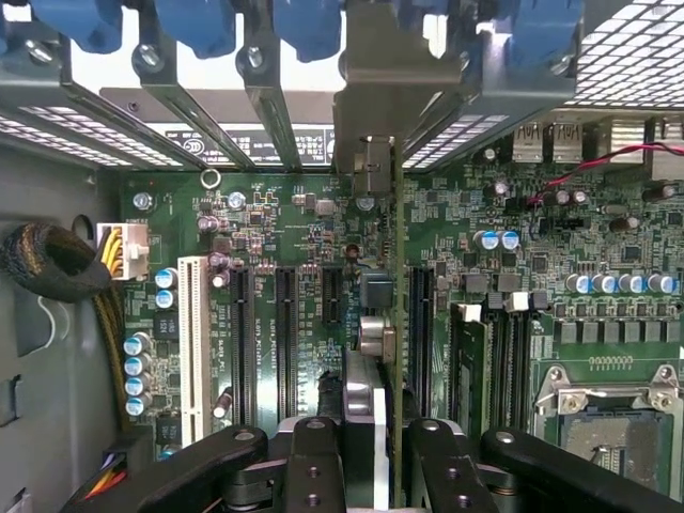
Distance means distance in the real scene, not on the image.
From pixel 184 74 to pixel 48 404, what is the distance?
13.3 cm

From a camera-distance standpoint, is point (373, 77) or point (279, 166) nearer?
point (373, 77)

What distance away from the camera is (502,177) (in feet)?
0.637

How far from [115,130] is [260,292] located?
9.4 cm

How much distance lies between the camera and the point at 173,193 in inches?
7.42

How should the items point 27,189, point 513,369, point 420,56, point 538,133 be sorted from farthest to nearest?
point 513,369, point 538,133, point 27,189, point 420,56

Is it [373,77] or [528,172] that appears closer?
[373,77]

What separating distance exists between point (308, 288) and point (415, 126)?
3.90 inches

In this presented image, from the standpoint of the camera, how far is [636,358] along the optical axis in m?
0.203

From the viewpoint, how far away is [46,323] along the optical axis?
0.147 meters

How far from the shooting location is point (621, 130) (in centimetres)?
16.8

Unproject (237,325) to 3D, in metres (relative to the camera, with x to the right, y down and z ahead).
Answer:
(-0.047, 0.029, 0.190)

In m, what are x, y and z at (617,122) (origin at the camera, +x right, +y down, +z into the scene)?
(0.111, -0.056, 0.167)

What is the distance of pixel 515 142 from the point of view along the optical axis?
0.178 metres

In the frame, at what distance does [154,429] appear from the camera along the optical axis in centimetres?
19.1

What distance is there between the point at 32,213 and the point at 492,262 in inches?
7.27

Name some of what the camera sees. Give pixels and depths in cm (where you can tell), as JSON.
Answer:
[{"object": "motherboard", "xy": [290, 214], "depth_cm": 19.2}, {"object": "gpu", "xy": [398, 309]}, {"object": "processor socket", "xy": [609, 426], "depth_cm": 20.3}]

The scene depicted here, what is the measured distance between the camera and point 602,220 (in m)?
0.199
